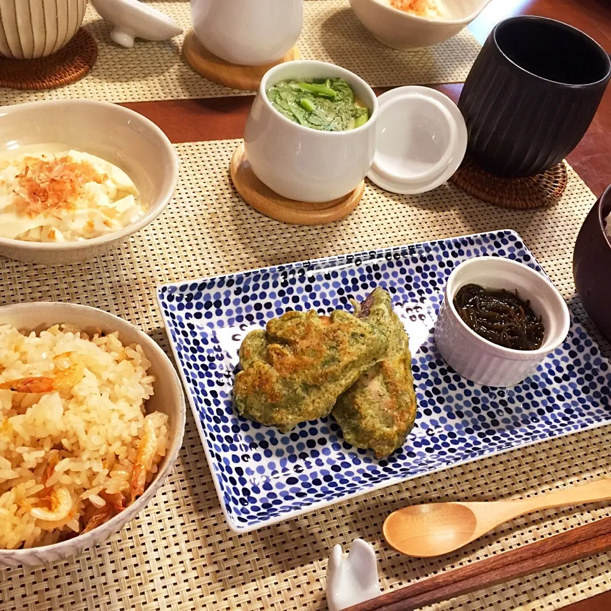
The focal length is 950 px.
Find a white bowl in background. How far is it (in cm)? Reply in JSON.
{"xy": [309, 147], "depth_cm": 55.8}
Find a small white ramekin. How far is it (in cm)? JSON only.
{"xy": [487, 352], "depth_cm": 52.2}
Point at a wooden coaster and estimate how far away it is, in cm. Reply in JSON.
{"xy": [284, 203], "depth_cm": 60.3}
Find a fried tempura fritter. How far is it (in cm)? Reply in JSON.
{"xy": [380, 386], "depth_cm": 50.6}
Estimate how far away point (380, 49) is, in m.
0.759
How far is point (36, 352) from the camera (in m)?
0.449
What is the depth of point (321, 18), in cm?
77.7
